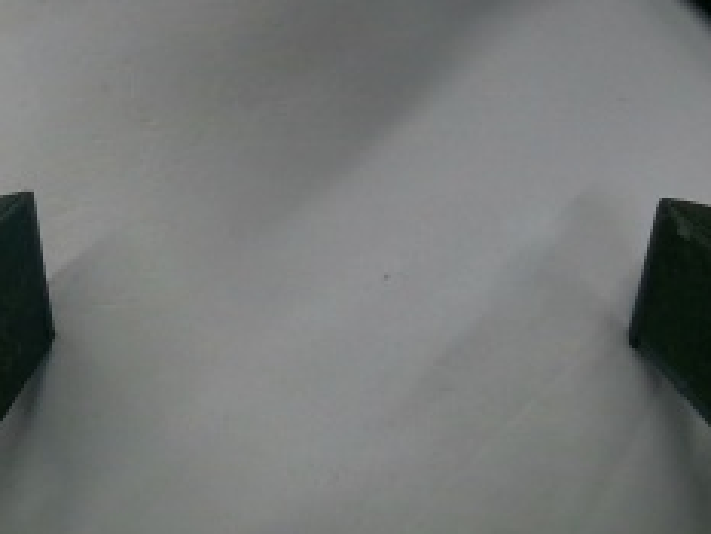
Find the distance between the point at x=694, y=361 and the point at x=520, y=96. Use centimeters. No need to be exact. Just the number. 6
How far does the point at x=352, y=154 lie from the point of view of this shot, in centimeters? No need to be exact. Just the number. 12
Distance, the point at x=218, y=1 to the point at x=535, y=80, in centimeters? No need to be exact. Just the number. 6
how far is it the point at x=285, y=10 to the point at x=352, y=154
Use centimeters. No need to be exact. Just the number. 3
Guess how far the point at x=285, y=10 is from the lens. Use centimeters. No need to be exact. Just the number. 13
